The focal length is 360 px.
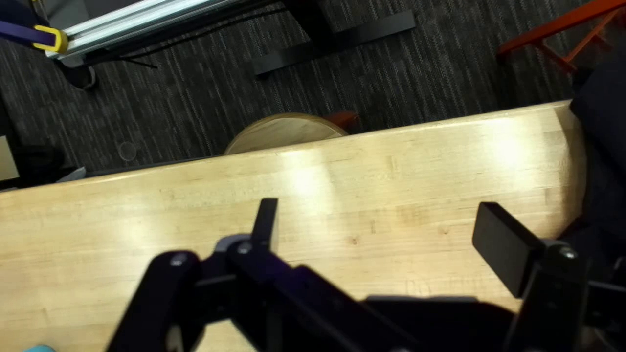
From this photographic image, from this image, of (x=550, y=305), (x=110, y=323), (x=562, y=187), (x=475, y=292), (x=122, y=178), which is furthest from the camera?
(x=110, y=323)

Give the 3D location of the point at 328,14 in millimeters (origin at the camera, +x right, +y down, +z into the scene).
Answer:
(50, -552, 1226)

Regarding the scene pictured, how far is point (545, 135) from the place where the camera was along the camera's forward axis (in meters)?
0.332

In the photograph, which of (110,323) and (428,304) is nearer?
(428,304)

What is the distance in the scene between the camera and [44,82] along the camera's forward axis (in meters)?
1.475

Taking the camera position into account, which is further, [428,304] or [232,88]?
[232,88]

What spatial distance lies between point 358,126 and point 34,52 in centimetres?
135.1

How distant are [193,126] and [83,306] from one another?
99.2cm

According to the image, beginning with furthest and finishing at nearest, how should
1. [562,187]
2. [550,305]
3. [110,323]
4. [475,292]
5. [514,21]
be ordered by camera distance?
1. [514,21]
2. [110,323]
3. [475,292]
4. [562,187]
5. [550,305]

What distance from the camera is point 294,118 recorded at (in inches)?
28.48

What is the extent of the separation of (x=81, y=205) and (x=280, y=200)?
10.05 inches

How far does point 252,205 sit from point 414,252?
18.1 centimetres

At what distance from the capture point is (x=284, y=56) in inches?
49.21

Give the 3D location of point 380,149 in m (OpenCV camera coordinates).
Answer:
(0.068, -0.027, 0.362)

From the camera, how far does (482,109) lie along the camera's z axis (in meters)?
1.183

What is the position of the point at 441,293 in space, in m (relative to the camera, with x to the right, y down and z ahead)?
(0.133, 0.121, 0.371)

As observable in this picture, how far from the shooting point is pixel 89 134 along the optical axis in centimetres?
146.8

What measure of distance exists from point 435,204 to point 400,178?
43 mm

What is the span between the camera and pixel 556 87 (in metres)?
1.130

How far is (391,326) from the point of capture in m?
0.074

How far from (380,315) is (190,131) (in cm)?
140.0

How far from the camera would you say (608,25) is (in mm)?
1052
